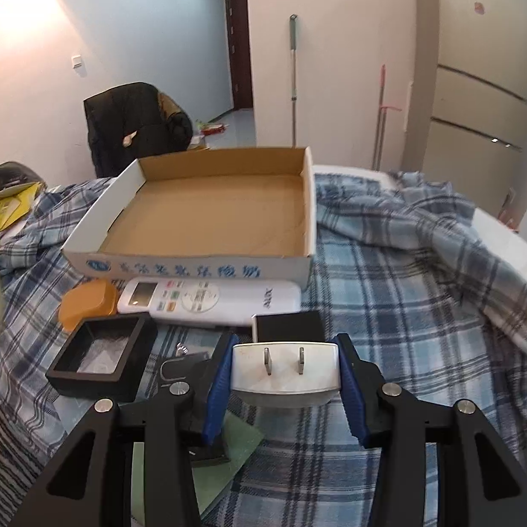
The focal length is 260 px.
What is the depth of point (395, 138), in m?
1.313
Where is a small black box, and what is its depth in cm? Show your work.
Location: (290, 324)
Edge pixels: (253, 326), (323, 326)
Span in pixels = 323 - 253 = 70 px
Actual span: about 4.1 cm
Distance = focal length * actual span / span in pixels = 260 * 4.1 / 70 = 15.2 cm
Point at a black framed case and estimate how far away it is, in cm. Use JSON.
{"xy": [103, 357], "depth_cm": 14.0}
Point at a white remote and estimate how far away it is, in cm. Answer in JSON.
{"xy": [215, 299], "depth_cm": 18.2}
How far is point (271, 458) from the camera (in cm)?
12.1
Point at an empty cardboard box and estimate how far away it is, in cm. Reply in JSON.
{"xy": [198, 266], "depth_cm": 18.8}
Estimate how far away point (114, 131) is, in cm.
107.5
